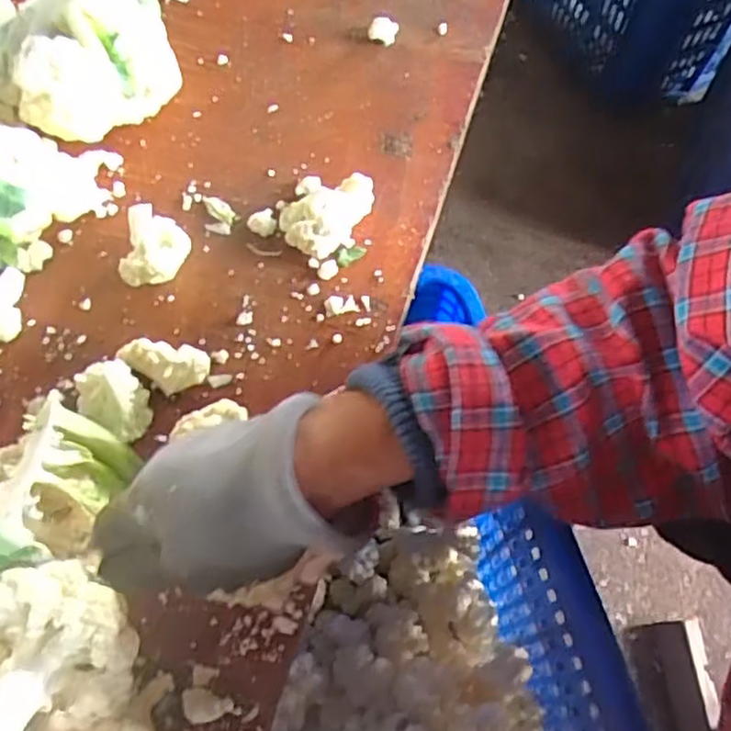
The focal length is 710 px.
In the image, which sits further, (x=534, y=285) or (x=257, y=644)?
(x=534, y=285)

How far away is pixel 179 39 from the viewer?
1.898ft

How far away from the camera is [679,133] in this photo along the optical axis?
1.19m

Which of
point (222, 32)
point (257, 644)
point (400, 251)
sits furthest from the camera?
point (222, 32)

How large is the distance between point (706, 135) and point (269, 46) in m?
0.91

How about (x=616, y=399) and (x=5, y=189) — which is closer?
(x=616, y=399)

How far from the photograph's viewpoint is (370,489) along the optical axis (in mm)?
296

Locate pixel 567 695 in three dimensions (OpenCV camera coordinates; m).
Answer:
(0.155, 0.254, 0.543)

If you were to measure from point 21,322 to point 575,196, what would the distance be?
1021mm

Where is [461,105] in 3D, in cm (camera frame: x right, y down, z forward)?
(7.5, -20.4, 55.3)

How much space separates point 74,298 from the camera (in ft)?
1.57

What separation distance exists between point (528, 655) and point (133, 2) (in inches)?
23.86

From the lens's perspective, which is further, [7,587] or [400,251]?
[400,251]

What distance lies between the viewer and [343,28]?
589mm

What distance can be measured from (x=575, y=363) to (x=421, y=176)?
0.27m

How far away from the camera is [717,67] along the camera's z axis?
107.8 cm

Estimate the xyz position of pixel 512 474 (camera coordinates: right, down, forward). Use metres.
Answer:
(0.062, 0.046, 0.298)

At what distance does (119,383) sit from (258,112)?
251mm

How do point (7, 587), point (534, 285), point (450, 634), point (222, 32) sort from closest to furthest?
point (7, 587)
point (222, 32)
point (450, 634)
point (534, 285)

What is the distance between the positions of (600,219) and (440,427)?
109.6 cm

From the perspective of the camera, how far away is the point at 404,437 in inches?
11.48

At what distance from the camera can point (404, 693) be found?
604 millimetres

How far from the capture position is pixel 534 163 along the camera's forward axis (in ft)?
4.01
